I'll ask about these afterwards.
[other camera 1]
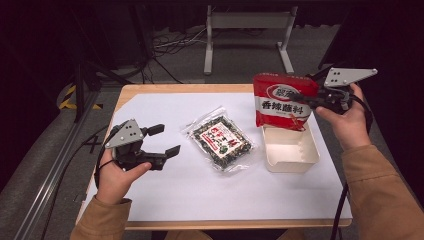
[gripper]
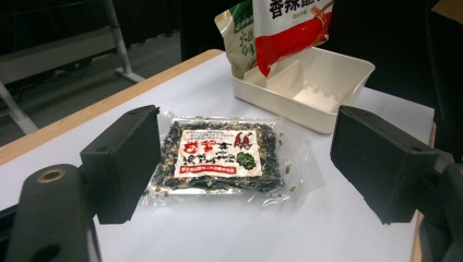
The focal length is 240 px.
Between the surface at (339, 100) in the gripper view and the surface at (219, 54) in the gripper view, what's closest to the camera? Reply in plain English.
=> Pretty sure it's the surface at (339, 100) in the gripper view.
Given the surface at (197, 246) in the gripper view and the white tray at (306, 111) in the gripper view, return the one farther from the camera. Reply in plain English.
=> I'd go with the white tray at (306, 111) in the gripper view.
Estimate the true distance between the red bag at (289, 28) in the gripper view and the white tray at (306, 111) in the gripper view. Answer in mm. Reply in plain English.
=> About 136 millimetres, straight-line.
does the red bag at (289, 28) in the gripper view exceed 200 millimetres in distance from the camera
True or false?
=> true
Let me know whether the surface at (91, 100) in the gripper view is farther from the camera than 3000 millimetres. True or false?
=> false
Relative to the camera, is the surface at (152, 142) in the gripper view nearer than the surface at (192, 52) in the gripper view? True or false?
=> true
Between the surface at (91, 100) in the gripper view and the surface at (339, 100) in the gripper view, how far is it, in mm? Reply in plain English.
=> Estimated: 1683 millimetres.
